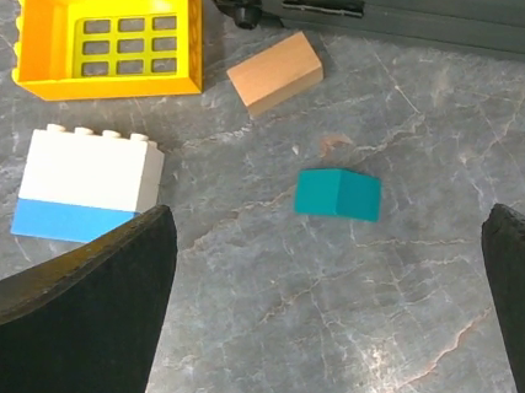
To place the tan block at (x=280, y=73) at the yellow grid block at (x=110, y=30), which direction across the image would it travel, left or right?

Left

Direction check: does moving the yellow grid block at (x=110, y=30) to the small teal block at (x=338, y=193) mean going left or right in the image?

Right

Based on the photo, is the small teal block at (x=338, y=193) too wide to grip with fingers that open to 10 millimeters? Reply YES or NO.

YES

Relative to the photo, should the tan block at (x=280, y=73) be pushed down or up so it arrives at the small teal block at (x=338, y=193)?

Down

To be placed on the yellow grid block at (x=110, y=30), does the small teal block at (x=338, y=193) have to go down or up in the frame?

Up

